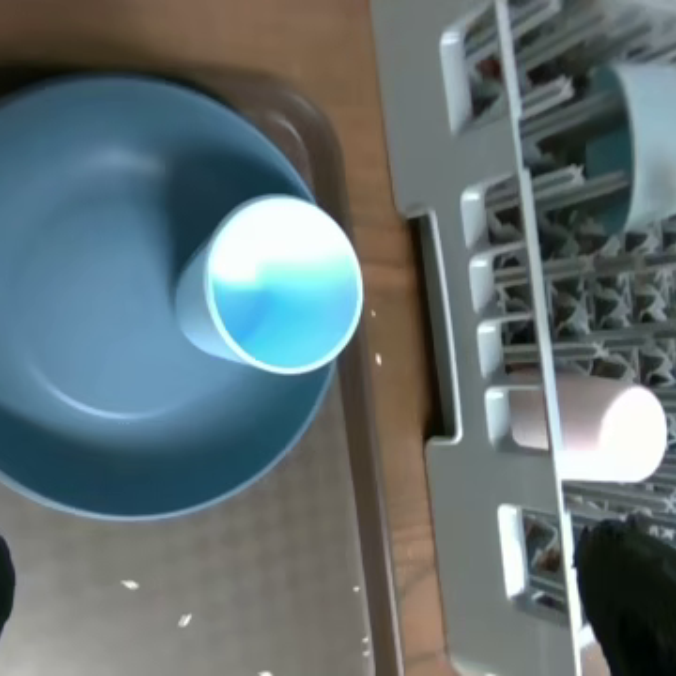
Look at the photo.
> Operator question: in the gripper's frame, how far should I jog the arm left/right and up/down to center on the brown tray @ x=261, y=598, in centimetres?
In the gripper's frame, pointing the fingers straight at the brown tray @ x=261, y=598 calls for a shift of 1.6 centimetres to the left and 21.5 centimetres down.
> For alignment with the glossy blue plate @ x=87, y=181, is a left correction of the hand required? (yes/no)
Yes
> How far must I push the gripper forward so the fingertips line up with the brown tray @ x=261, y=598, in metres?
In the pointing direction, the distance still to close between the jaws and the brown tray @ x=261, y=598 is 0.177 metres.
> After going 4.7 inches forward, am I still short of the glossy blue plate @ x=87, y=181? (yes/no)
Yes
